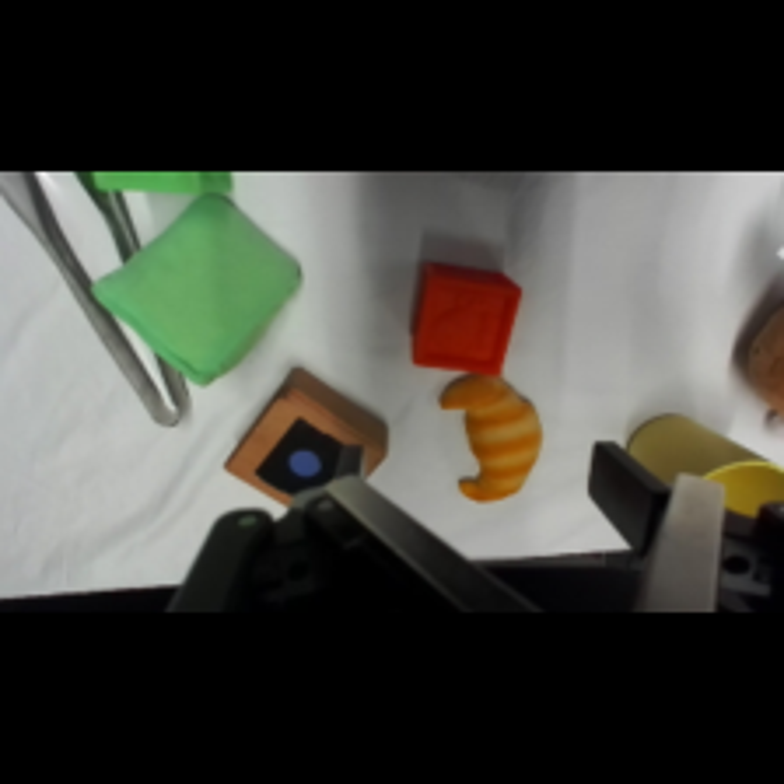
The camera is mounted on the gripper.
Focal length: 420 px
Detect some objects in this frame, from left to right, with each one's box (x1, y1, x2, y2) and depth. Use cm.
- metal tongs: [0, 172, 189, 427]; 26.1 cm
- green cloth: [94, 196, 301, 385]; 25.6 cm
- brown wooden block: [224, 368, 388, 504]; 29.3 cm
- red cube: [413, 262, 522, 374]; 25.8 cm
- orange toy croissant: [441, 374, 542, 500]; 31.5 cm
- yellow cup: [626, 416, 784, 518]; 30.8 cm

